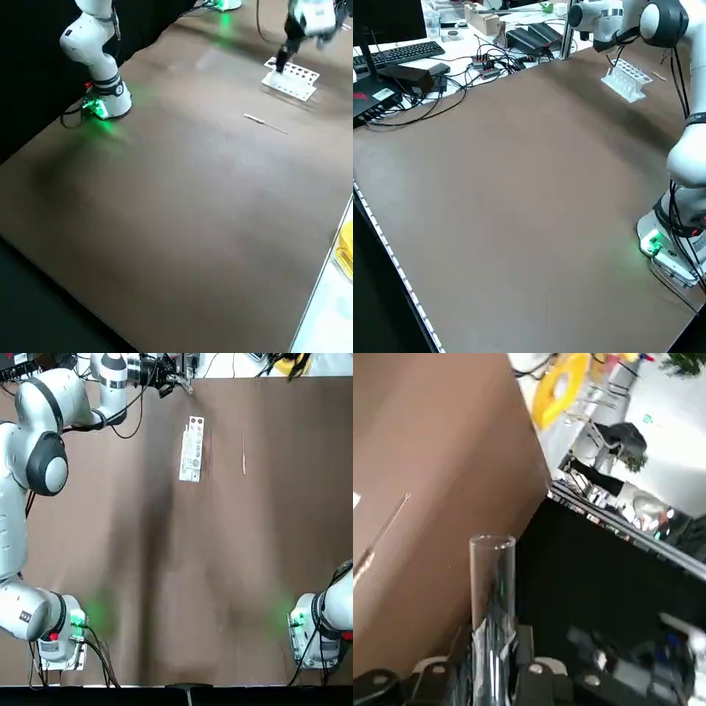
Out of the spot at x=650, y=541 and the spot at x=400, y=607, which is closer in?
spot at x=400, y=607
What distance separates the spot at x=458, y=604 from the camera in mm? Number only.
1108
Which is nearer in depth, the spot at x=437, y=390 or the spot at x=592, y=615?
spot at x=437, y=390
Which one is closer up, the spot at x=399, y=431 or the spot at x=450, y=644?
spot at x=399, y=431
